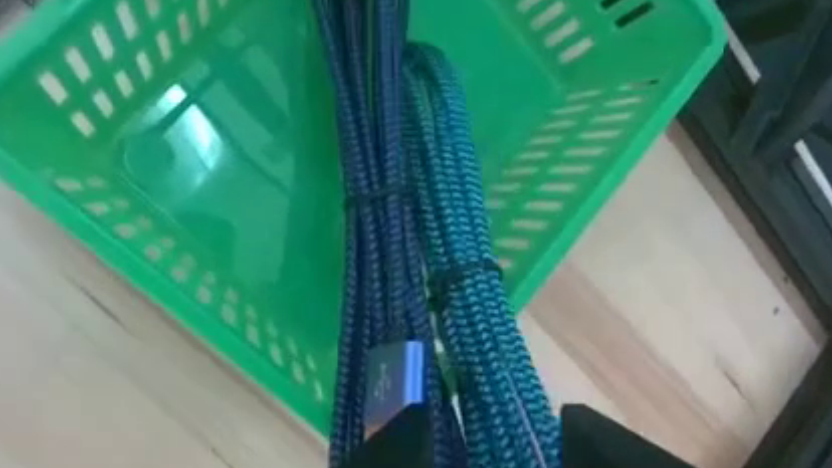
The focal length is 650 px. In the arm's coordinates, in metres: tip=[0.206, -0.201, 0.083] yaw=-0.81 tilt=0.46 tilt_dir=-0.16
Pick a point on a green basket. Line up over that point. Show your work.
Green basket: at (193, 171)
Spot straight below the gripper: (469, 411)
Gap right in the image ≈ -0.044 m
Gap up in the image ≈ 0.052 m
Image right, in the arm's axes = (cos(yaw), sin(yaw)) = (cos(-0.81), sin(-0.81)) = (0.689, -0.724)
Image up, in the arm's axes = (-sin(yaw), cos(yaw)) = (0.724, 0.689)
Move = gap right * image right + gap up * image up = -0.044 * (0.689, -0.724) + 0.052 * (0.724, 0.689) = (0.007, 0.068) m
Target = tip + move = (0.206, -0.201) + (0.007, 0.068) = (0.213, -0.133) m
Distance to move = sqrt(0.007^2 + 0.068^2) = 0.068 m
Lined up before moving (within 0.02 m)? 0.068 >= 0.02, so no
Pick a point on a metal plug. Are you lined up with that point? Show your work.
Metal plug: at (392, 376)
Spot straight below the gripper: (469, 411)
Gap right in the image ≈ -0.010 m
Gap up in the image ≈ 0.005 m
Image right, in the arm's axes = (cos(yaw), sin(yaw)) = (cos(-0.81), sin(-0.81)) = (0.689, -0.724)
Image up, in the arm's axes = (-sin(yaw), cos(yaw)) = (0.724, 0.689)
Move = gap right * image right + gap up * image up = -0.010 * (0.689, -0.724) + 0.005 * (0.724, 0.689) = (-0.003, 0.011) m
Target = tip + move = (0.206, -0.201) + (-0.003, 0.011) = (0.203, -0.190) m
Distance to move = sqrt((-0.003)^2 + 0.011^2) = 0.011 m
Lined up (within 0.02 m)? 0.011 < 0.02, so yes
